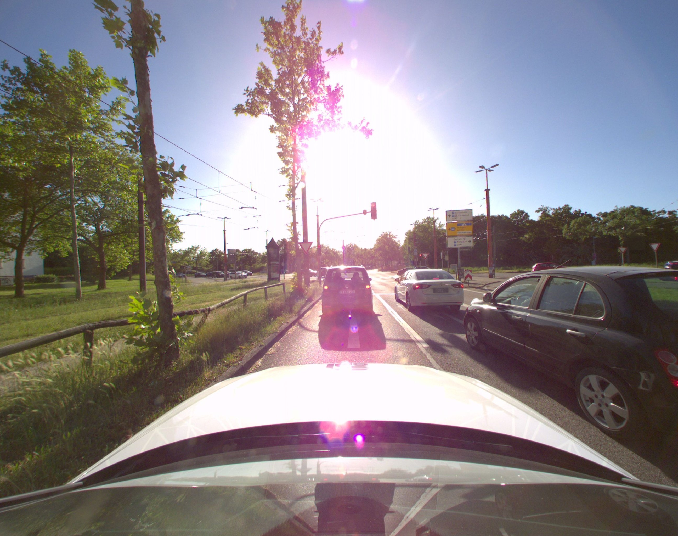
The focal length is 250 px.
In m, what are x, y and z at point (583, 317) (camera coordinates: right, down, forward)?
(2.47, 0.52, 2.60)

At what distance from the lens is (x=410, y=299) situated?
8.65 meters

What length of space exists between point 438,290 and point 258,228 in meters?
18.1

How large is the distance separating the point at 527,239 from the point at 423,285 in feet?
252

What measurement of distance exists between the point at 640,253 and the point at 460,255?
34484mm

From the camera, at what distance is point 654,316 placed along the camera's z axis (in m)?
2.16

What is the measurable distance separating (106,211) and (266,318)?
26.8 meters

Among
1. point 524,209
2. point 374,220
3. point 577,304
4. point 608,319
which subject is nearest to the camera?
point 608,319

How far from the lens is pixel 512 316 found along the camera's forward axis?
11.7 feet

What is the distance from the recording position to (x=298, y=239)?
501 inches

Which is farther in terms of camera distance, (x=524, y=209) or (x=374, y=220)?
(x=524, y=209)

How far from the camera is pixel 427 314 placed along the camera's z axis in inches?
319

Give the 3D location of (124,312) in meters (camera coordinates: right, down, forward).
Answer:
(-7.58, 1.58, 8.76)

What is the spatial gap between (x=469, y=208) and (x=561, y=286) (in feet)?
69.0

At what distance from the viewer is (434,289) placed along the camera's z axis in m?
8.25

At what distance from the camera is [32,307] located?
37.2ft

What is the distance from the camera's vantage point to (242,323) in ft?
20.3

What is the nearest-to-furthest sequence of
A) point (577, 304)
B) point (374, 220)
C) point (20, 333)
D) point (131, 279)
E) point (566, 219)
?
point (577, 304) < point (20, 333) < point (374, 220) < point (131, 279) < point (566, 219)

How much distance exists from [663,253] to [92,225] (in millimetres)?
92209

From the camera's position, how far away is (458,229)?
22109 mm

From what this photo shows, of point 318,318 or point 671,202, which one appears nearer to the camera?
point 318,318

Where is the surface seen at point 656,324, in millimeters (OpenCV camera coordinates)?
(2623, 478, 2130)

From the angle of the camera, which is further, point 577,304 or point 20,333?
point 20,333
